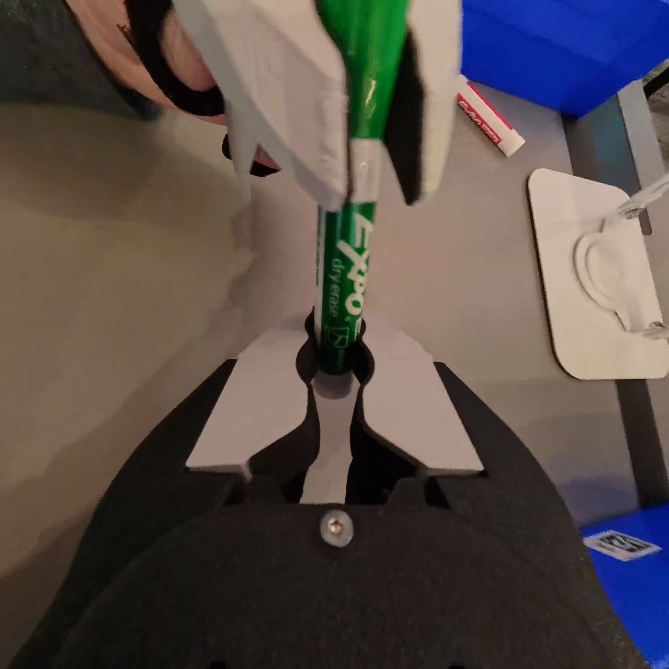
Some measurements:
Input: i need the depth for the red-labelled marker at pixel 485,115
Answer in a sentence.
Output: The camera sees the red-labelled marker at pixel 485,115 at a depth of 285 mm.
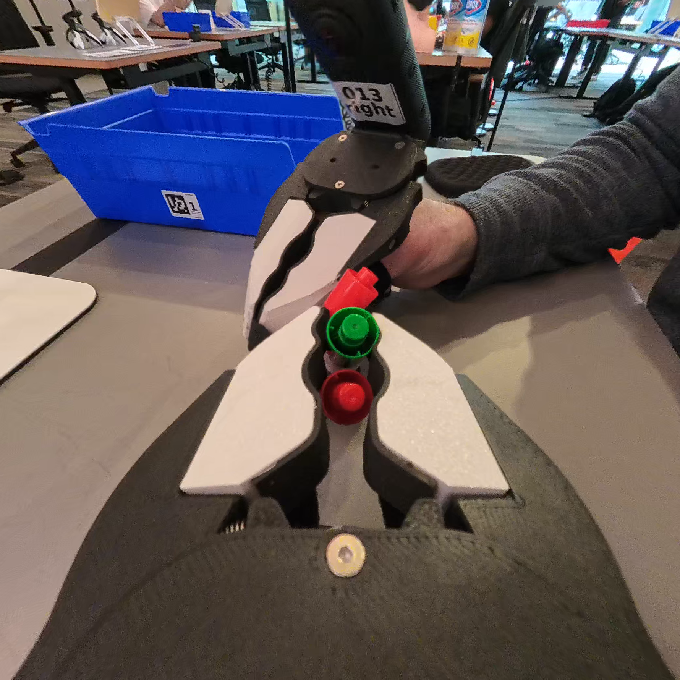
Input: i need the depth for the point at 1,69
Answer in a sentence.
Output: The camera sees the point at 1,69 at a depth of 2155 mm.
